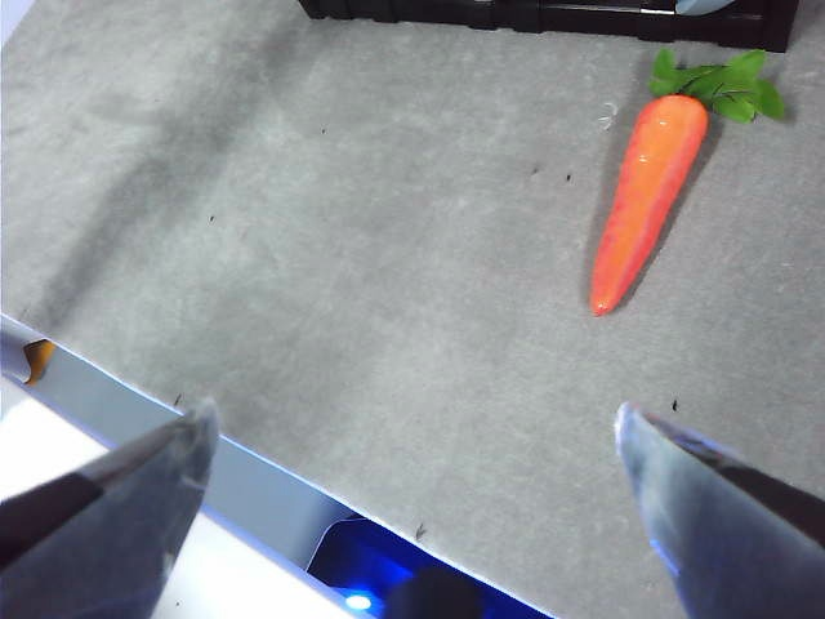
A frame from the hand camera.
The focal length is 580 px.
How far to go forward till I'm level with the carrot seen at (672, 125)? (in centimeters) Just the number.
=> 24.1
Work out how far left or right the carrot seen at (672, 125) is from the claw. (in centimeters) Just the number. Positive means left.
=> -14.6
How far up or down in the gripper frame must the TCP shift to be aligned with the carrot seen at (672, 125)? (in centimeters) Just the number. Use signs: + is down.
=> -4.8
